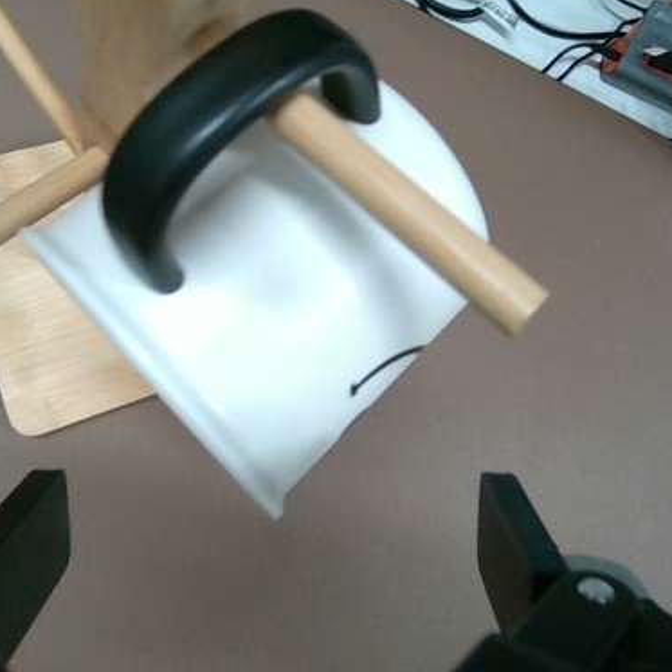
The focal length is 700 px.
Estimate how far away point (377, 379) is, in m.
0.17
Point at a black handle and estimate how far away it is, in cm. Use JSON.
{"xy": [253, 69], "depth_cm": 12.0}
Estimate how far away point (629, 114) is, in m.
0.58
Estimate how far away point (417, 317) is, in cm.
16.4
